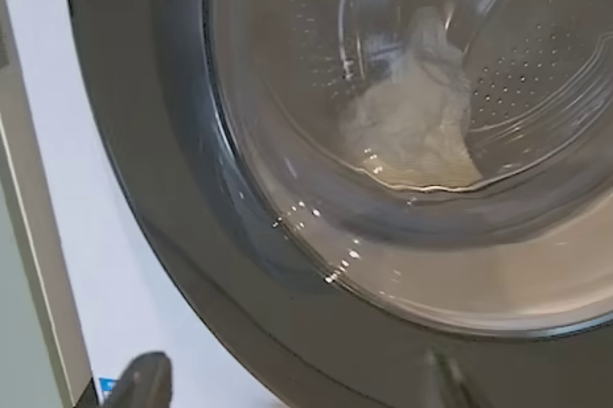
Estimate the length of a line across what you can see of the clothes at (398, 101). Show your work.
Physical size ≈ 8.9 cm
Opposite edges: (347, 107), (471, 93)
Size in pixels = √((471 - 347)² + (107 - 93)²) = 125 px
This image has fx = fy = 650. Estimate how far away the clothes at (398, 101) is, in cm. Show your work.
Distance = focal length × physical size / size in pixels = 650 × 8.9 / 125 = 46.3 cm
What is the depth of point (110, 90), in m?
0.43
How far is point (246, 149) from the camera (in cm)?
47.2
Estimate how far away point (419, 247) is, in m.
0.50
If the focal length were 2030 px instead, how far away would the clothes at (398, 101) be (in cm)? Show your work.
Distance = focal length × physical size / size in pixels = 2030 × 8.9 / 125 = 144.5 cm
